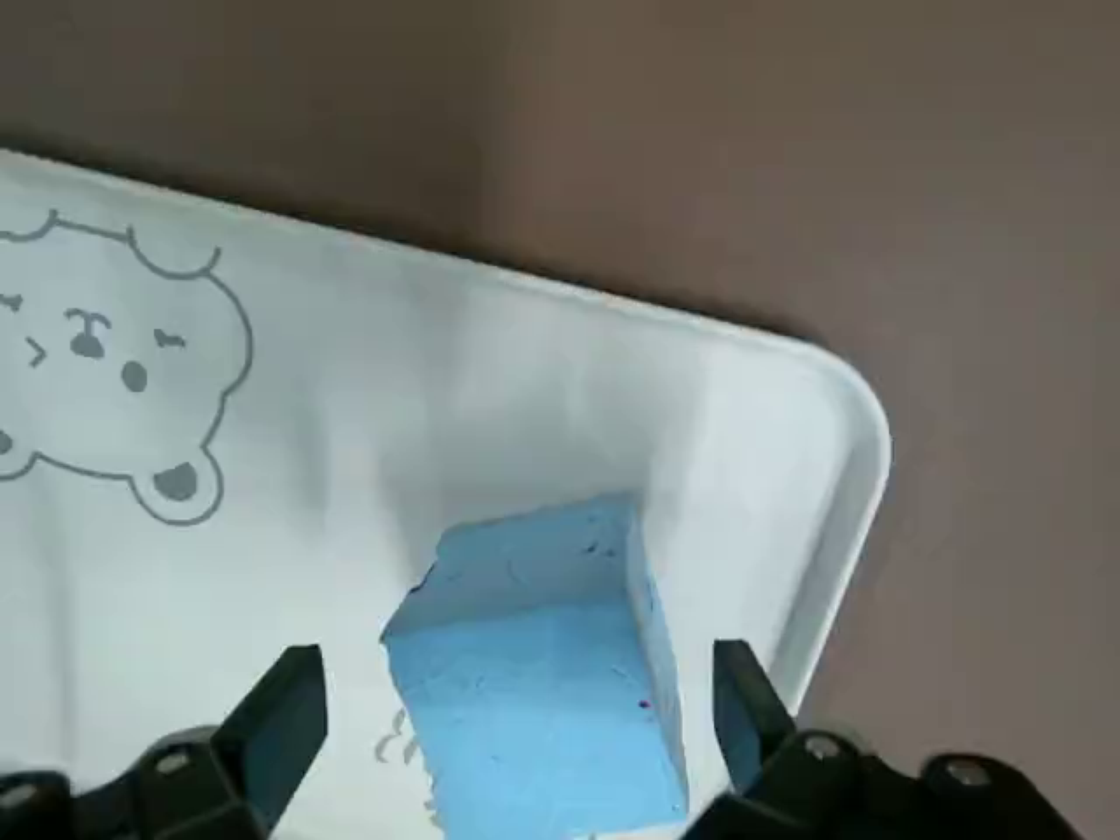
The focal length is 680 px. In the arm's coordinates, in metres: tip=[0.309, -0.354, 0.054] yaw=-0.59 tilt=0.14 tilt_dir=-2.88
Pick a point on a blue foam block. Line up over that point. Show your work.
Blue foam block: pixel (534, 674)
Where the gripper would land: (525, 660)
Gap right in the picture ≈ 0.004 m
Gap up in the picture ≈ 0.004 m
Picture right, in the arm's axes = (cos(yaw), sin(yaw)) = (cos(-0.59), sin(-0.59)) = (0.831, -0.556)
Picture up, in the arm's axes = (-sin(yaw), cos(yaw)) = (0.556, 0.831)
Move = gap right * picture right + gap up * picture up = 0.004 * (0.831, -0.556) + 0.004 * (0.556, 0.831) = (0.006, 0.001) m
Goal = tip + move = (0.309, -0.354) + (0.006, 0.001) = (0.315, -0.353) m
Length of the move = sqrt(0.006^2 + 0.001^2) = 0.006 m
Lined up before the move (within 0.02 m)? 0.006 < 0.02, so yes
